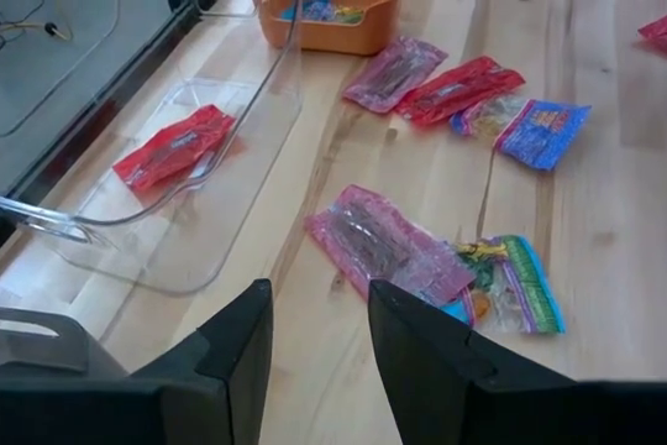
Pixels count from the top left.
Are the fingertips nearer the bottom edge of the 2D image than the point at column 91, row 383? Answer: no
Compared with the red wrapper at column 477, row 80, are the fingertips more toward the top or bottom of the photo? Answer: bottom
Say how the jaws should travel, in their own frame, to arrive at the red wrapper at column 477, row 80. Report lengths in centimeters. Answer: right 16.3 centimetres, up 5.6 centimetres, forward 28.7 centimetres
